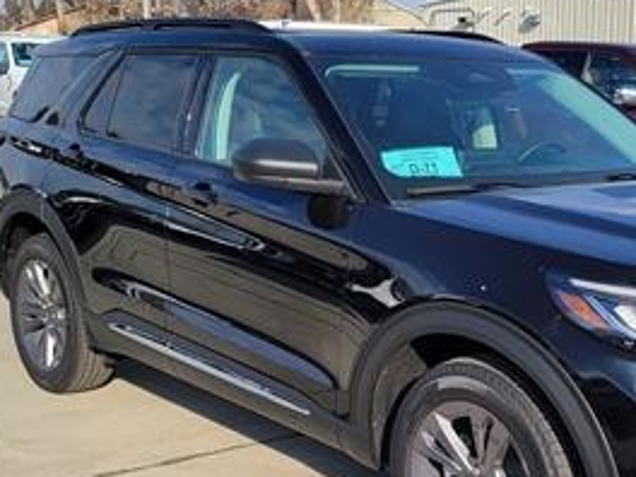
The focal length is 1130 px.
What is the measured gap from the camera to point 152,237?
15.3ft

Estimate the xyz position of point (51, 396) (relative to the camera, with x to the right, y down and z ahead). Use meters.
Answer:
(-1.29, 0.78, 5.66)

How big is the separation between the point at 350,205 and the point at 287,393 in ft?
2.45

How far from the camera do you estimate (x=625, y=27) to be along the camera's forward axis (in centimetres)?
3481

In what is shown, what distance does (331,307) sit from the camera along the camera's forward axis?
3743 mm

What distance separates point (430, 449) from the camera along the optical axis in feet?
11.2

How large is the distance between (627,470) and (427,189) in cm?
126

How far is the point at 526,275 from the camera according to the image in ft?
10.2

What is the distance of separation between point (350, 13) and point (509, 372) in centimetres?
4138

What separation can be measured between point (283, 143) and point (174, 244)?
96 cm

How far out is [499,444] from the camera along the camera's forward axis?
3.20 metres

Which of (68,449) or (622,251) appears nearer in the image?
(622,251)

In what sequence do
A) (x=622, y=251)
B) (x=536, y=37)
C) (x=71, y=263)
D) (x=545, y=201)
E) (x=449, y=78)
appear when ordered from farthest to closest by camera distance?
1. (x=536, y=37)
2. (x=71, y=263)
3. (x=449, y=78)
4. (x=545, y=201)
5. (x=622, y=251)

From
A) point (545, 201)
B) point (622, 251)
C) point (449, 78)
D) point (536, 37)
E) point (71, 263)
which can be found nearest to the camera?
point (622, 251)

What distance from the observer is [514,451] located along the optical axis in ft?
10.5

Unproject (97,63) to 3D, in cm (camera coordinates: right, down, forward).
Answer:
(-101, -80, 541)

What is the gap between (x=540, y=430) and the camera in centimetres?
303

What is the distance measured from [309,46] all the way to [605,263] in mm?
1652

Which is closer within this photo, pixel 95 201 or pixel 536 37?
pixel 95 201

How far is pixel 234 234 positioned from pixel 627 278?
1.66 metres

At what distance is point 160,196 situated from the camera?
4.60 metres

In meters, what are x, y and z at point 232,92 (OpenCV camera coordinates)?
(-0.32, -0.56, 4.45)
